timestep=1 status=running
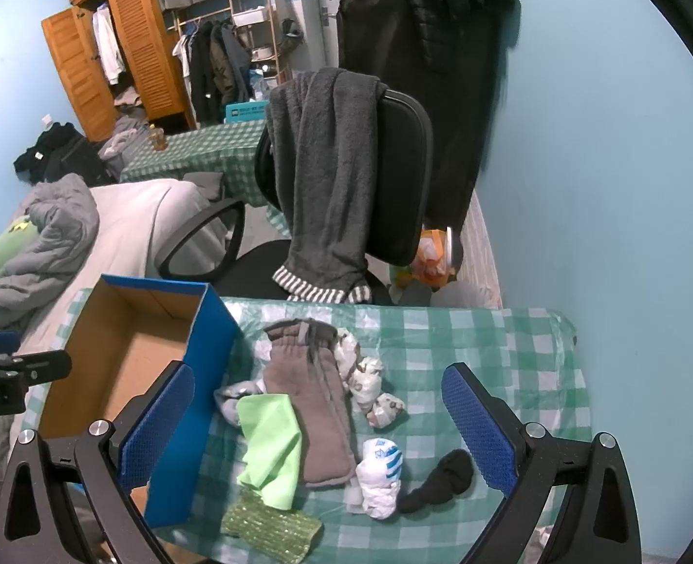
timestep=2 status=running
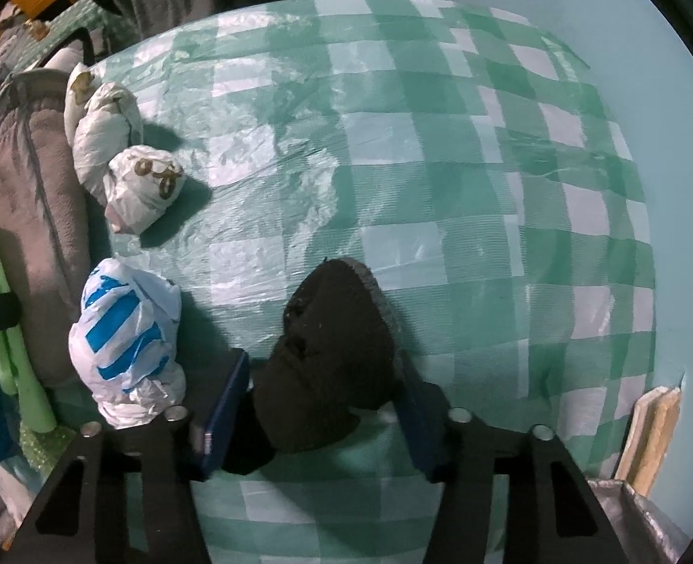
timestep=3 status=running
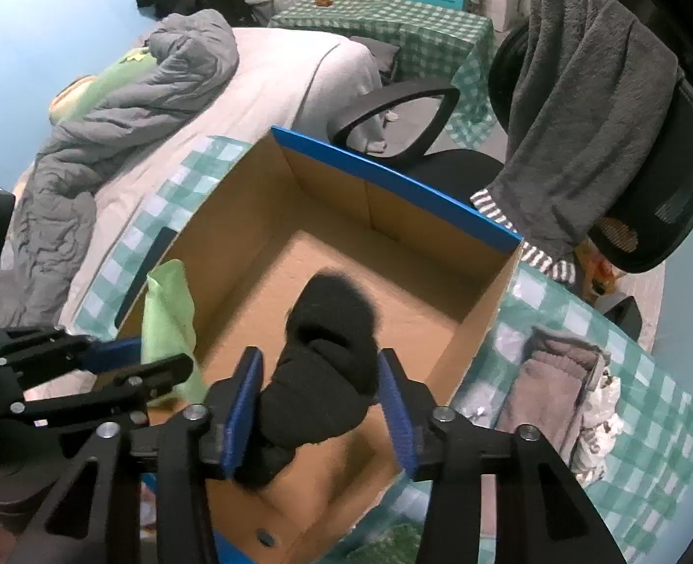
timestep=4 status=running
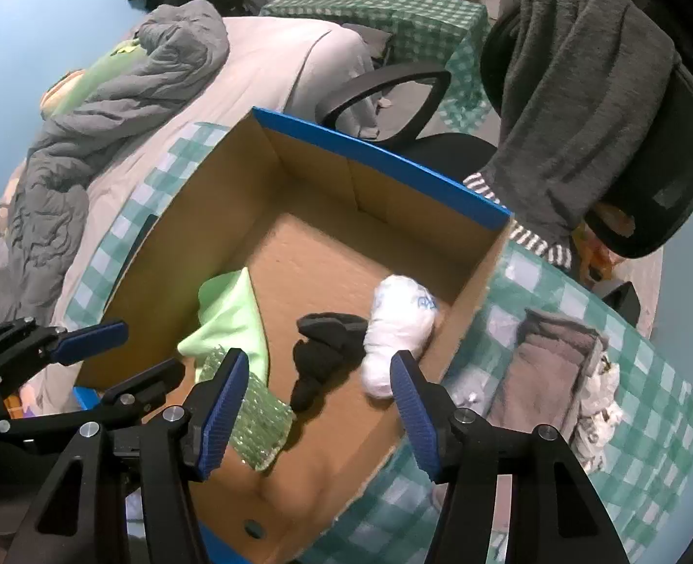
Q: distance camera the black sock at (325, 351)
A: 0.231 m
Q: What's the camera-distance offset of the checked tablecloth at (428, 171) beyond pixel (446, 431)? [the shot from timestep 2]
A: 0.063 m
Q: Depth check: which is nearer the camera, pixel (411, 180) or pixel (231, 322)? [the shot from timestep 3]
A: pixel (411, 180)
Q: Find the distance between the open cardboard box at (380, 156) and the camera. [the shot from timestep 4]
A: 0.193 m
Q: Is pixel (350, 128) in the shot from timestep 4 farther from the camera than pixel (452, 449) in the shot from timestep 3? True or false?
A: true
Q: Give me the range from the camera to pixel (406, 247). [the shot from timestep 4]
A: 0.280 m
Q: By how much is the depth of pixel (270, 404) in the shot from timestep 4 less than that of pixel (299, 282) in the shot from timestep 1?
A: 0.499 m
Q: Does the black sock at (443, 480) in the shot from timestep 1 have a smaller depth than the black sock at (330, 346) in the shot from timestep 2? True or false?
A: false
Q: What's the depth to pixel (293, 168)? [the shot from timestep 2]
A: 0.135 m
